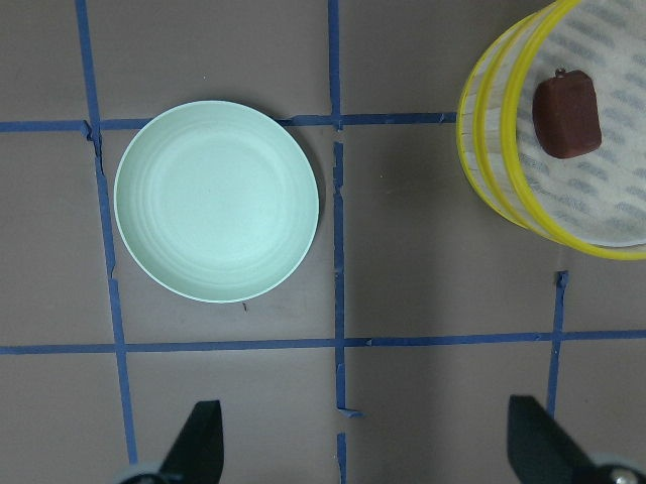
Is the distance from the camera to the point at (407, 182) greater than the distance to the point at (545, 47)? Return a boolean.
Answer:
True
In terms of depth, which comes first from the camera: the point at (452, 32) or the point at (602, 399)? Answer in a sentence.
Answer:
For the point at (452, 32) versus the point at (602, 399), closer to the camera is the point at (452, 32).
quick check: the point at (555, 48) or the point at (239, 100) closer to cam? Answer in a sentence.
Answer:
Of the point at (555, 48) and the point at (239, 100), the one in front from the camera's view is the point at (555, 48).
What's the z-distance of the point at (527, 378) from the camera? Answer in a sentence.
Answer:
The range from the camera to the point at (527, 378) is 532 millimetres.
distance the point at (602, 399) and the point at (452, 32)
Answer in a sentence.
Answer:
A straight line from the point at (602, 399) to the point at (452, 32) would be 441 millimetres long.
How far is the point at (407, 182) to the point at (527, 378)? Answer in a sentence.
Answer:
Between the point at (407, 182) and the point at (527, 378), the distance is 266 millimetres.
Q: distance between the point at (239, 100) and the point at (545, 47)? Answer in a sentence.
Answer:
A straight line from the point at (239, 100) to the point at (545, 47) would be 279 millimetres long.
